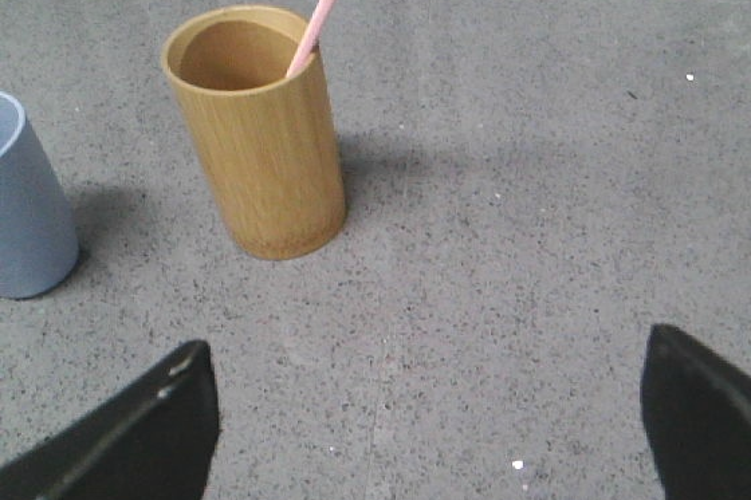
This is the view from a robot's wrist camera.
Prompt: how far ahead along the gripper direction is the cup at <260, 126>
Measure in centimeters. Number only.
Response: 22.0

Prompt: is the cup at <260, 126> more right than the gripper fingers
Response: no

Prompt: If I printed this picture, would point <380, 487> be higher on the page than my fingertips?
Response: no

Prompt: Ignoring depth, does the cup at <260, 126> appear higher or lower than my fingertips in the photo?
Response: higher

